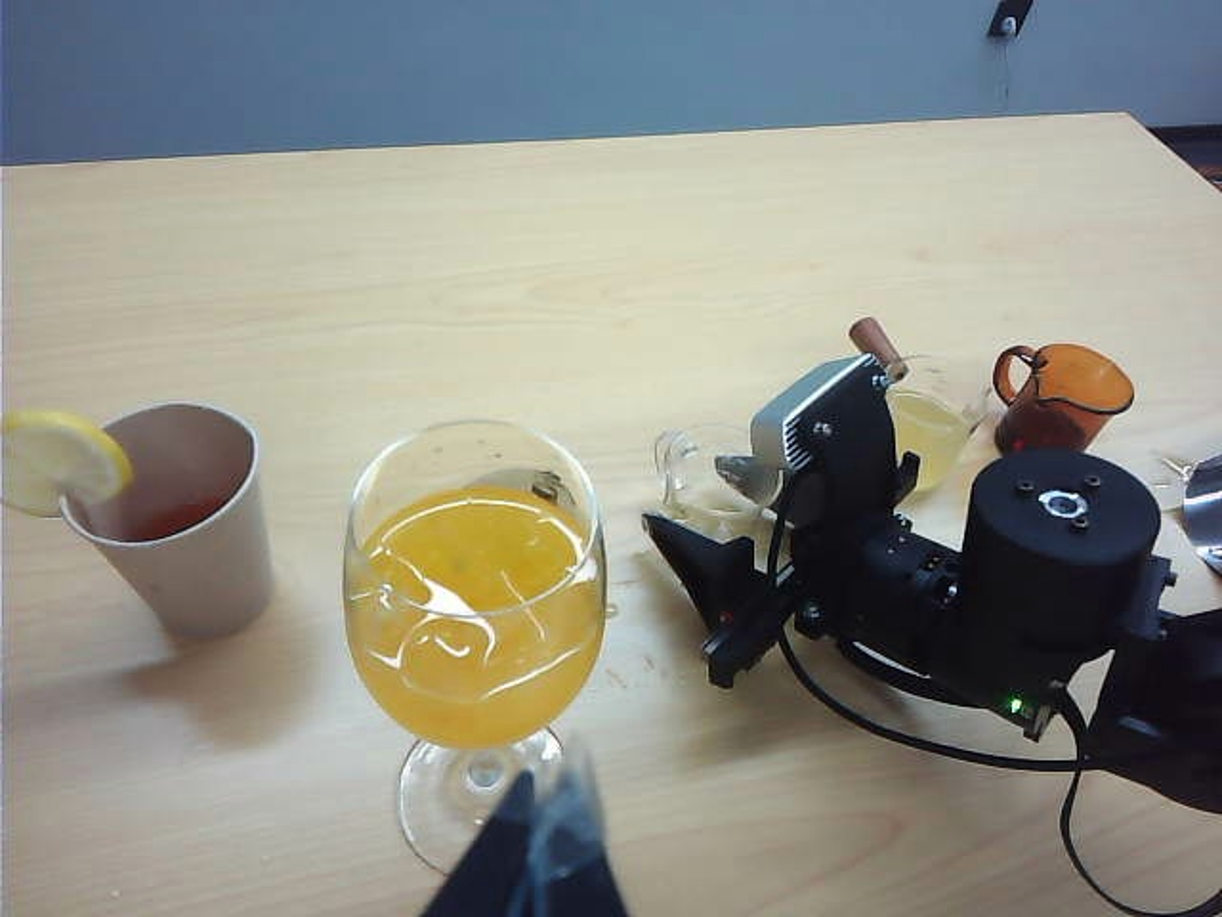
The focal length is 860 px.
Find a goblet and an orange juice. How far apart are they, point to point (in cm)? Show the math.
Goblet: pixel (478, 572), depth ≈ 25.1 cm
Orange juice: pixel (478, 614), depth ≈ 22.9 cm
Difference across the image ≈ 0.9 cm
Depth difference = 25.1 − 22.9 = 2.2 cm
Total distance = √(difference across the image² + depth difference²) = √(0.9² + 2.2²) = 2.4 cm
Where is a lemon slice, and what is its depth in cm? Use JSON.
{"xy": [58, 463], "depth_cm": 33.8}
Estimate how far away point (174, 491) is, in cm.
39.8
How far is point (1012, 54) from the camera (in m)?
2.159
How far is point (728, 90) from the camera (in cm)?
196.3
